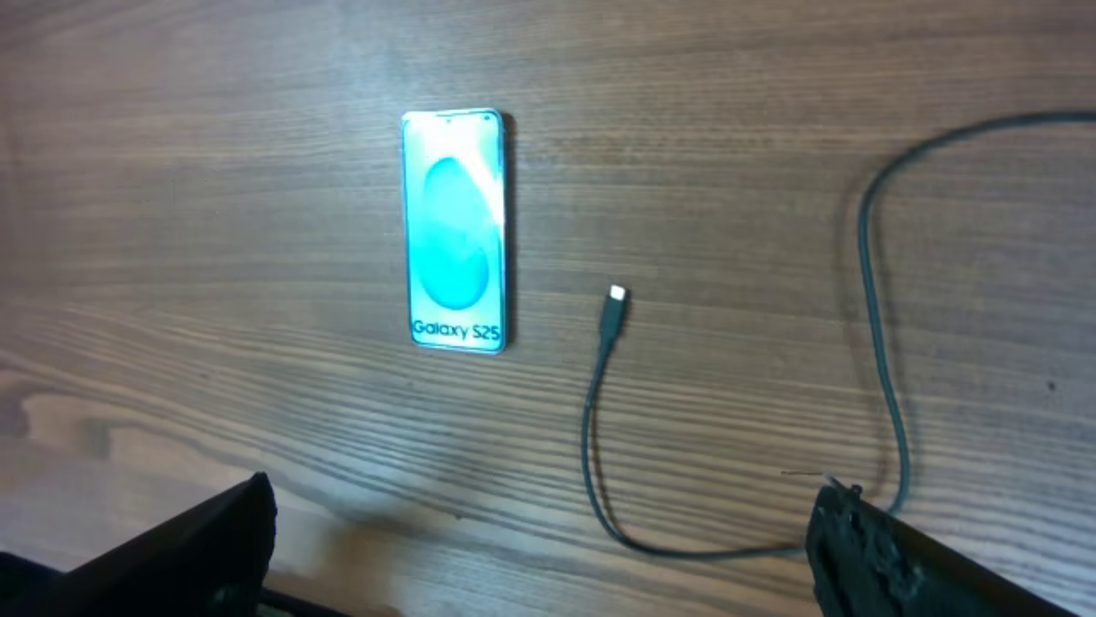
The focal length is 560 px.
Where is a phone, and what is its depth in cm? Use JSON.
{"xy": [454, 155], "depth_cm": 33.9}
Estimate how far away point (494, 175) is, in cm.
33.1
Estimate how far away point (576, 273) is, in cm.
33.1
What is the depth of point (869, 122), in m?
0.268
